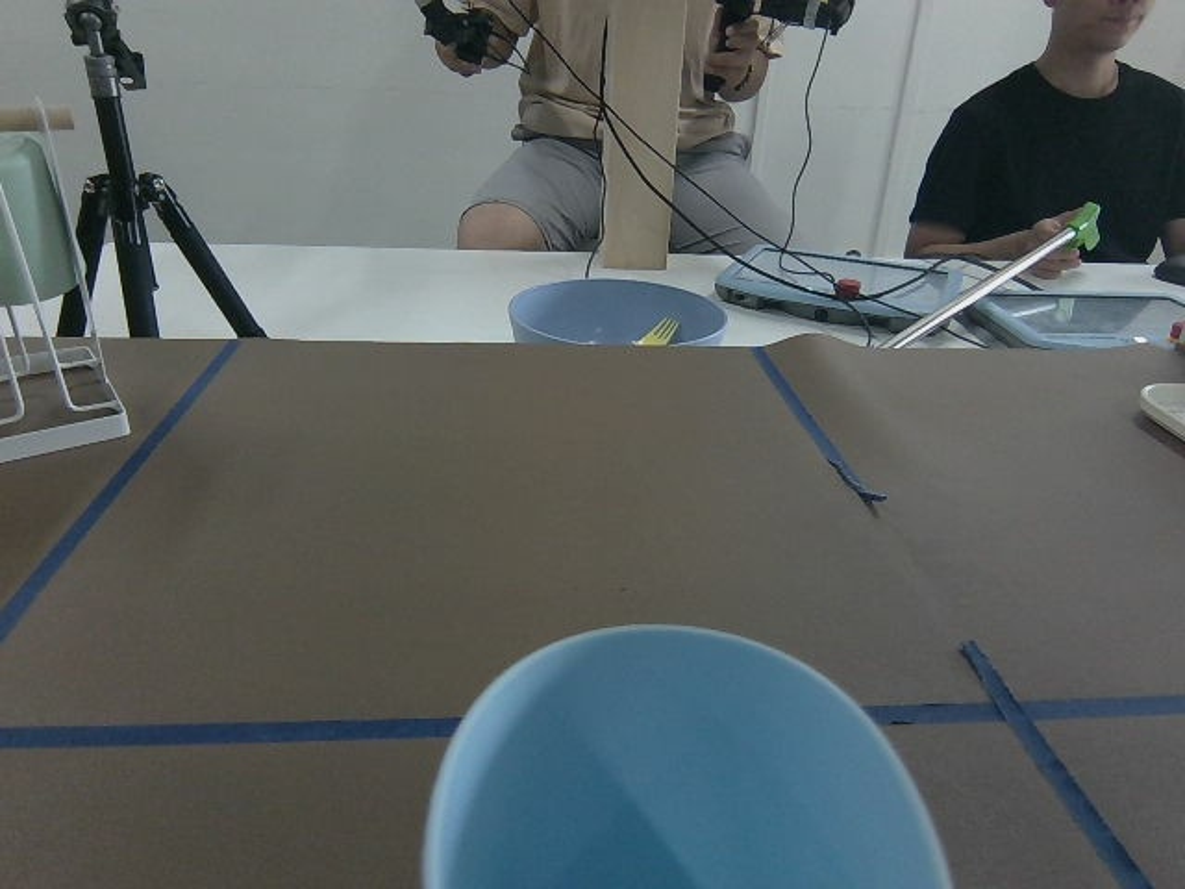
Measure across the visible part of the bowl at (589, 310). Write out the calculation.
Physical size ≈ 19.6 cm
Edge pixels: (510, 310), (724, 313)
Apparent size = sqrt((724 - 510)^2 + (313 - 310)^2) = 214 px
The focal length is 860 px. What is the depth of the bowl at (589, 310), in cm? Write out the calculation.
Depth = focal length * physical size / apparent size = 860 * 19.6 / 214 = 78.8 cm
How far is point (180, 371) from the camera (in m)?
0.589
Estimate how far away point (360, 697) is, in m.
0.326
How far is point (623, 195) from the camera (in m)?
1.196
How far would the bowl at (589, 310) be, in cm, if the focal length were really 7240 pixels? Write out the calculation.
Depth = focal length * physical size / apparent size = 7240 * 19.6 / 214 = 663.1 cm
